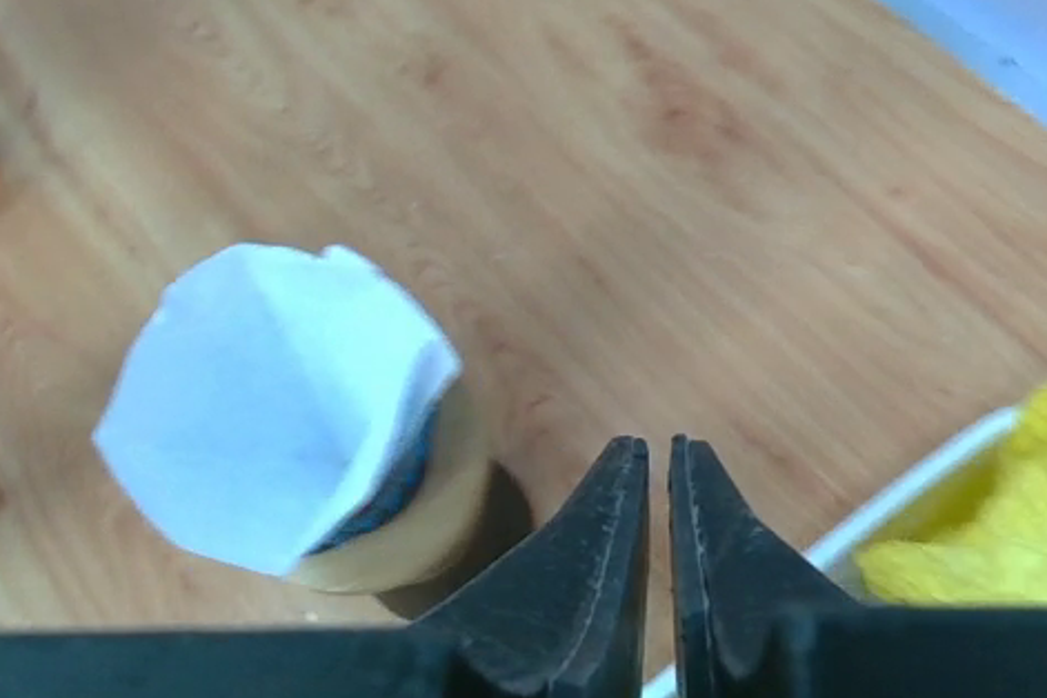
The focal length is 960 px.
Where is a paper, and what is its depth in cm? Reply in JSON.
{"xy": [290, 365], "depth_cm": 33.5}
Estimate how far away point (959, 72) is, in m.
0.590
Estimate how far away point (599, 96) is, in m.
0.599
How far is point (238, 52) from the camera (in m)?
0.631
